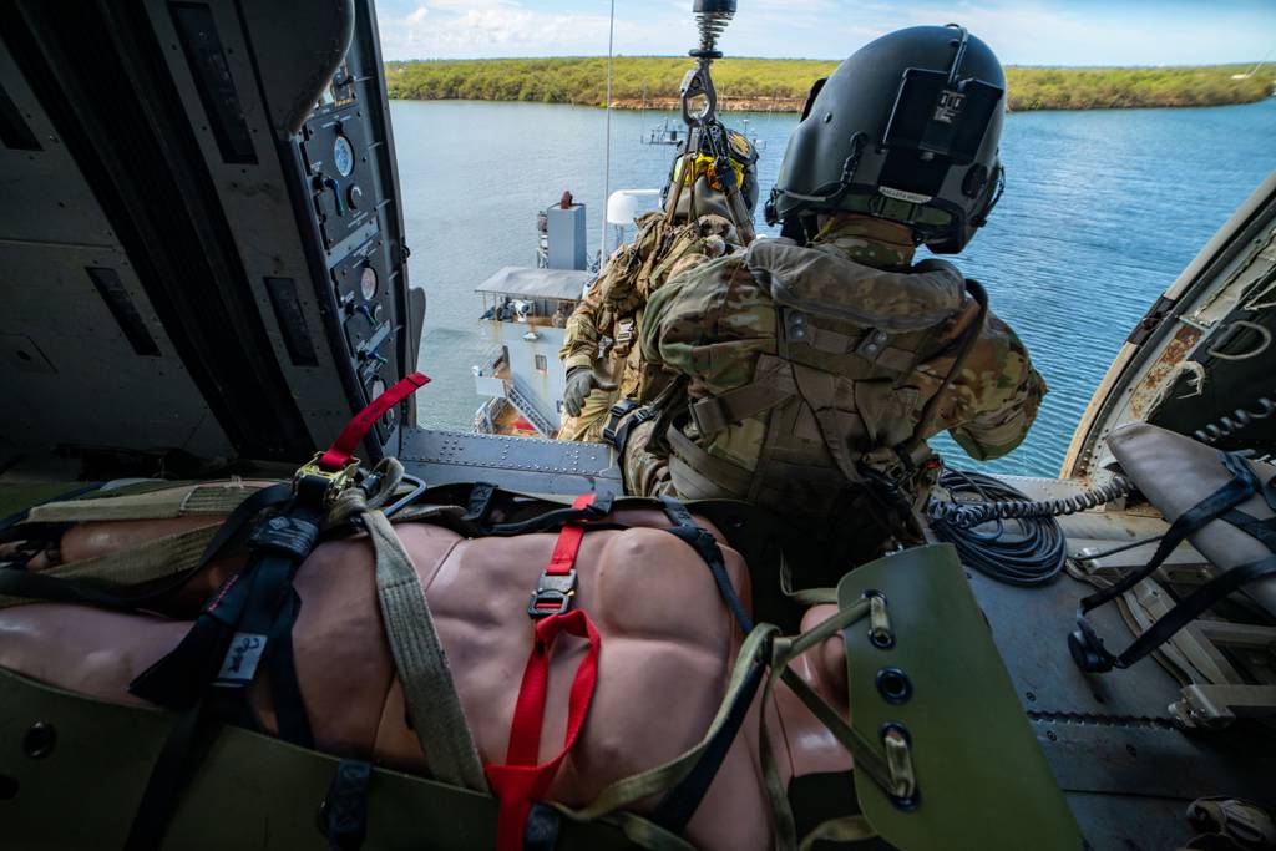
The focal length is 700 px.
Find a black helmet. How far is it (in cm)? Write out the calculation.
Location: (900, 140)
Edge pixels: (766, 221), (1004, 75)
Size in the image = √((1004 - 766)² + (221 - 75)²) = 279 px
Actual size ≈ 30.5 cm
Depth = focal length × actual size / size in the image = 700 × 30.5 / 279 = 76.5 cm
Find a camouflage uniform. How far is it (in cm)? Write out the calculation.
Location: (743, 333)
Edge pixels: (643, 353), (1042, 379)
Size in the image = √((1042 - 643)² + (379 - 353)²) = 400 px
Actual size ≈ 45.3 cm
Depth = focal length × actual size / size in the image = 700 × 45.3 / 400 = 79.3 cm
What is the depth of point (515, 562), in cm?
57.5
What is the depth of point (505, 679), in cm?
50.0
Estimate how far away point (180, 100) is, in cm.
75.0
